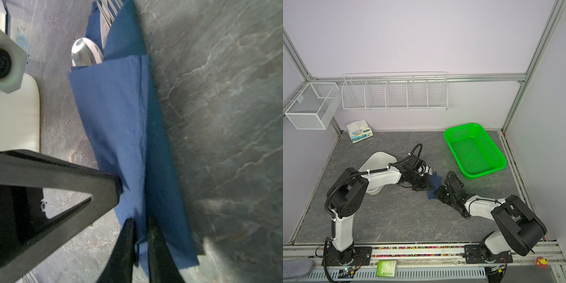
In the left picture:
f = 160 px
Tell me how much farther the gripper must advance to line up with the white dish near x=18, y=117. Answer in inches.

7.3

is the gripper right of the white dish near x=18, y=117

Yes

